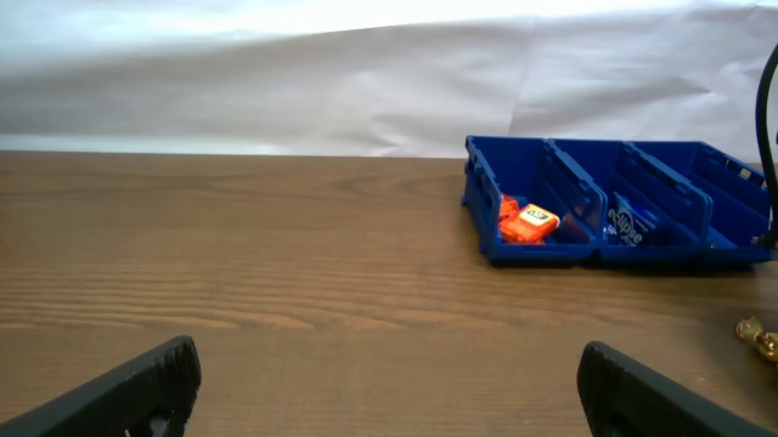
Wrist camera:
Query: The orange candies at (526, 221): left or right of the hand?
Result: Right
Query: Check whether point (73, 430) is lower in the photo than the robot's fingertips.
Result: Yes
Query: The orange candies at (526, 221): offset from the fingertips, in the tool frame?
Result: Right 13.2 centimeters; down 10.9 centimeters; forward 30.1 centimeters
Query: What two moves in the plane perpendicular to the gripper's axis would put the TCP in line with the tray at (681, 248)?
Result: Right 27.0 centimeters; down 11.6 centimeters
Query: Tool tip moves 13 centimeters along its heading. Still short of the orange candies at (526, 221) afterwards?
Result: Yes
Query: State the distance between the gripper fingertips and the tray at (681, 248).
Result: Approximately 39.7 centimeters
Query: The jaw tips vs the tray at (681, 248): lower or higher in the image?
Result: Lower
